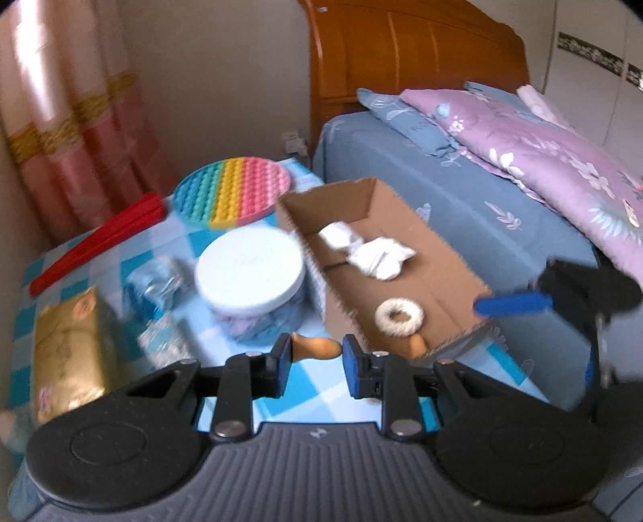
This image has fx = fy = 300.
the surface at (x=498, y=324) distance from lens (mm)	631
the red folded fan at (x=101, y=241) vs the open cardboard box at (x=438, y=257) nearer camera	open cardboard box
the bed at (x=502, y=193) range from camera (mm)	691
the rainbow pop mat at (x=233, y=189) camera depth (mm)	454
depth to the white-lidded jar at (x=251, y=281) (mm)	246
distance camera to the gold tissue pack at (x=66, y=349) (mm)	197
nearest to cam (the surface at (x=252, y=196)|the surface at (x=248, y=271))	surface at (x=248, y=271)
